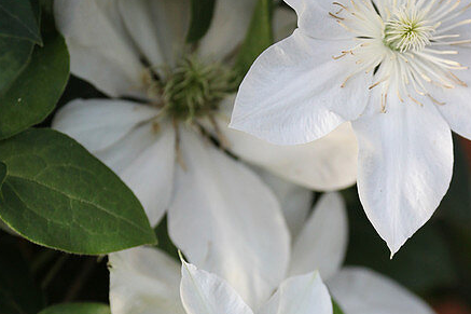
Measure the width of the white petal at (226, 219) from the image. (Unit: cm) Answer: 3.4
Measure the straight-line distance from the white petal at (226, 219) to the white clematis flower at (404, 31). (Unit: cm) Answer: 8.2
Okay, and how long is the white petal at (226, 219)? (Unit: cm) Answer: 5.7
